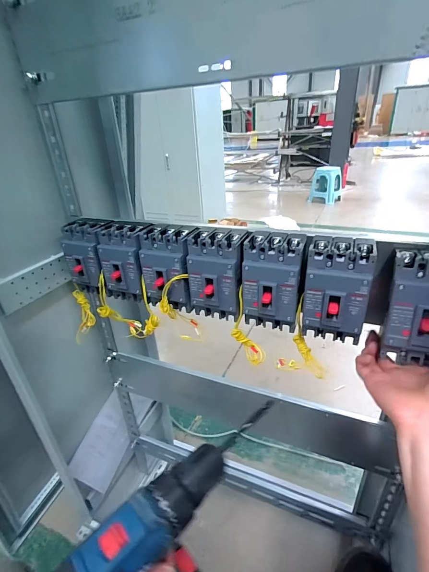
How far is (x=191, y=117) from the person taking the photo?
2.609 m

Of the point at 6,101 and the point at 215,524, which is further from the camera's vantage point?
the point at 215,524

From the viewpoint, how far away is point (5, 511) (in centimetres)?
81.2

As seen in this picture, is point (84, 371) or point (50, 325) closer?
point (50, 325)

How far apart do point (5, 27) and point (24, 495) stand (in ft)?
3.590

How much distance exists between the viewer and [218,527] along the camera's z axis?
89.6 centimetres

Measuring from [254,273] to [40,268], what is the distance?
0.397 metres

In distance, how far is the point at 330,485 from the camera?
38.94 inches

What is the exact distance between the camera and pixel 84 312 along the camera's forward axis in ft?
1.952

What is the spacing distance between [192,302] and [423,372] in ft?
1.022

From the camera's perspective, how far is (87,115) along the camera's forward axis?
60.5 cm

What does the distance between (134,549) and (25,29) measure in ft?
2.166

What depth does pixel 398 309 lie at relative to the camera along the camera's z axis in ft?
1.128

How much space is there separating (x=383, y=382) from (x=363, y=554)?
453mm

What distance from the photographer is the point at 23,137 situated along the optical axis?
1.652ft

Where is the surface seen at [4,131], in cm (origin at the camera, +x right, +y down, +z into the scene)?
(-33.0, -24.4, 47.6)

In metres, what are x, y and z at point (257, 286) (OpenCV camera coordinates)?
(0.058, 0.001, 0.410)

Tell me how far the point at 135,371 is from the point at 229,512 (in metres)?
0.533

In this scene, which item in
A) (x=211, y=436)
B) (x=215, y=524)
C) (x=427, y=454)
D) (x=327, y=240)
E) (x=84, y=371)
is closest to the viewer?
(x=427, y=454)

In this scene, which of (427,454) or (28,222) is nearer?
(427,454)

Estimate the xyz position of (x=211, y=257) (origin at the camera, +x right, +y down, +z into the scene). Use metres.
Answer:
(-0.004, -0.039, 0.425)

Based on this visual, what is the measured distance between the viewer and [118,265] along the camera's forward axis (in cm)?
49.1

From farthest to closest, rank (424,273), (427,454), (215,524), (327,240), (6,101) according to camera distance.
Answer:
(215,524), (6,101), (327,240), (424,273), (427,454)
